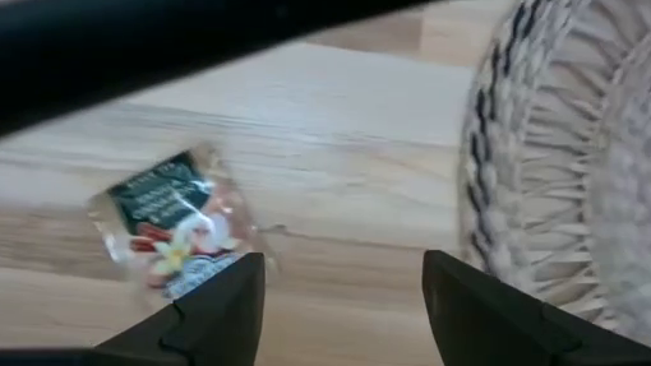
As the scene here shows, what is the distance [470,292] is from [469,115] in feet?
0.520

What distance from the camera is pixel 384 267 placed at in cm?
21.0

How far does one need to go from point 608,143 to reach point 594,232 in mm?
48

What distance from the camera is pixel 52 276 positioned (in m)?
0.196

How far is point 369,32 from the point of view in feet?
0.733

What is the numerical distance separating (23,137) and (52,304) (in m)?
0.085

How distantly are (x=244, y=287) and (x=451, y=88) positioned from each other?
178mm

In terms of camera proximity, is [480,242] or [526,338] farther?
[480,242]

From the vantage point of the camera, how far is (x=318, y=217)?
21.0cm

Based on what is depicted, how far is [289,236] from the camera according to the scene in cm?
20.8

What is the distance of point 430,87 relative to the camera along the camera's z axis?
0.223 meters

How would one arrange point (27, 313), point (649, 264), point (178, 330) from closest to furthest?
point (178, 330) < point (27, 313) < point (649, 264)

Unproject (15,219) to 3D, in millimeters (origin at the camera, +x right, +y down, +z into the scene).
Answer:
(-154, 18, 197)

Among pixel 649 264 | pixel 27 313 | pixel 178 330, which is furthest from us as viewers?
pixel 649 264

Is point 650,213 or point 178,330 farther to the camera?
point 650,213

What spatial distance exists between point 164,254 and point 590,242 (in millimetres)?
219

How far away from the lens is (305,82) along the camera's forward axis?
8.56 inches

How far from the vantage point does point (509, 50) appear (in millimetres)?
225

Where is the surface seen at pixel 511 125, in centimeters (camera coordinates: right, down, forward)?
(9.6, -3.0, 22.0)

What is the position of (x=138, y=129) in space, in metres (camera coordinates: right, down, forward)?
(-0.095, -0.027, 0.207)

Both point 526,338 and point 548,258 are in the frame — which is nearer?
point 526,338

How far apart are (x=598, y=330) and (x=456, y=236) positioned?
15.2cm

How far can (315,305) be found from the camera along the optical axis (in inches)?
8.09
